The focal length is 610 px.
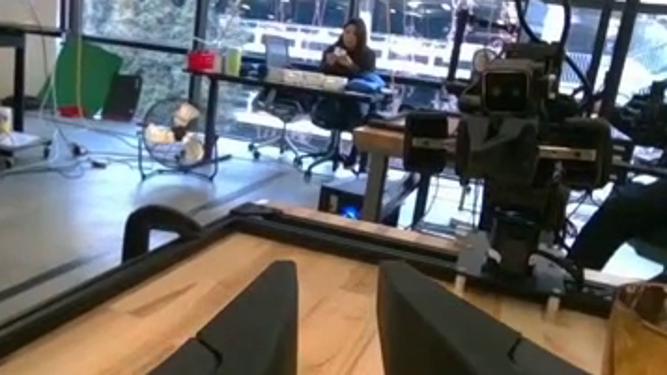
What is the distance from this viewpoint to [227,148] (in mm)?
5213

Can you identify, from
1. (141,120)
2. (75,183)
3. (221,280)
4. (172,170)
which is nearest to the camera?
(221,280)

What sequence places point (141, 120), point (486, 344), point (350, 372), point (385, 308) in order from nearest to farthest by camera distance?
point (486, 344) < point (385, 308) < point (350, 372) < point (141, 120)

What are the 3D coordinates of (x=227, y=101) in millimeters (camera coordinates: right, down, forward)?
(-917, -736, 5133)

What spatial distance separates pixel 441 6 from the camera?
4618 millimetres

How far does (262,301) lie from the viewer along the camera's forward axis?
3.39 inches

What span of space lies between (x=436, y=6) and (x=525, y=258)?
4.166 metres

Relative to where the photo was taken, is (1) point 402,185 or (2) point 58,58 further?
(2) point 58,58

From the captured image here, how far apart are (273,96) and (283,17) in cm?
66.6

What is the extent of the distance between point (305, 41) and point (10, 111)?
8.043ft

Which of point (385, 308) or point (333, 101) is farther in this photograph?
point (333, 101)

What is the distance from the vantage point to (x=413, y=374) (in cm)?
8.7

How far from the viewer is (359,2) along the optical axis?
4.780 metres

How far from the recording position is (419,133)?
63.7 centimetres

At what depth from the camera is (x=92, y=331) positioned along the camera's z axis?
20.68 inches

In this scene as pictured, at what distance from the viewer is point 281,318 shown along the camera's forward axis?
0.264 ft

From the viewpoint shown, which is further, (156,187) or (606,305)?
(156,187)

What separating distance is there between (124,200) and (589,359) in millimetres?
3651

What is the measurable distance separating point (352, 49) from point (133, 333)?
4215mm

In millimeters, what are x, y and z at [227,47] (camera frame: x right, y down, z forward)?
(-904, -1183, 5056)

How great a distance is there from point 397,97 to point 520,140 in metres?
3.927

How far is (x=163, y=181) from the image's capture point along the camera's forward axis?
14.110ft

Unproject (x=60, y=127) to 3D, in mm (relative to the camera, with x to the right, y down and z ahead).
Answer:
(-2498, -548, 5353)
